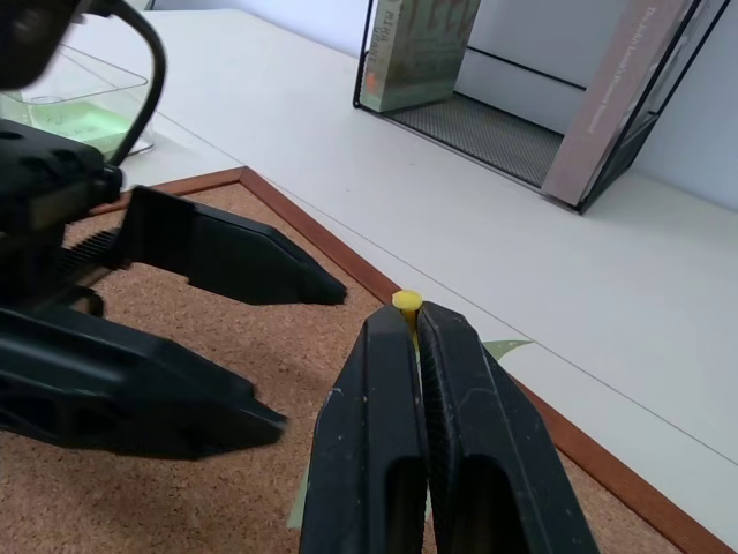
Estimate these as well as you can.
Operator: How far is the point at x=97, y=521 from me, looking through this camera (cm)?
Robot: 15.1cm or so.
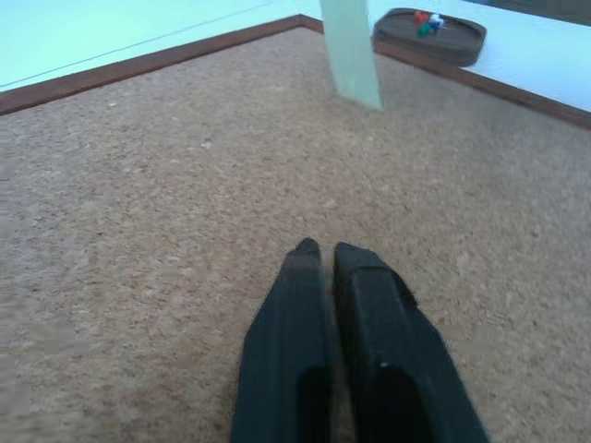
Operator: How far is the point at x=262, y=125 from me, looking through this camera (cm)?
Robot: 16.9cm or so.
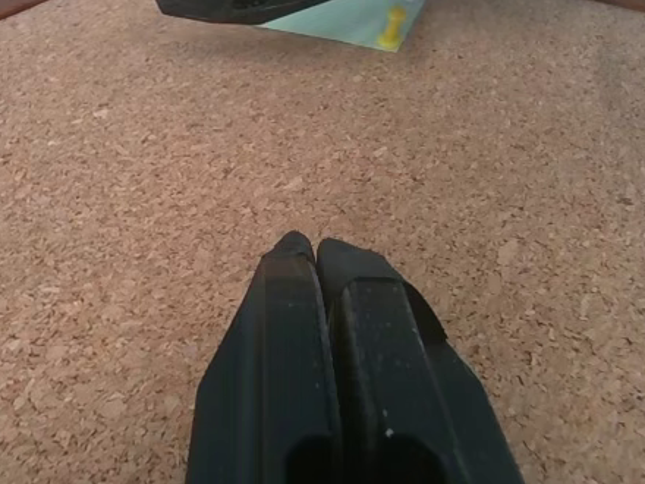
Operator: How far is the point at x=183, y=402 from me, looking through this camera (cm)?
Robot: 9.7cm or so.
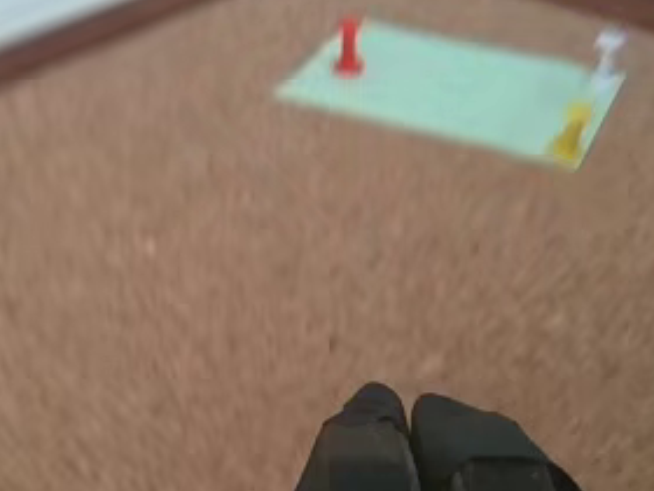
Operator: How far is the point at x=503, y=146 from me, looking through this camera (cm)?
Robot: 20.9cm or so.
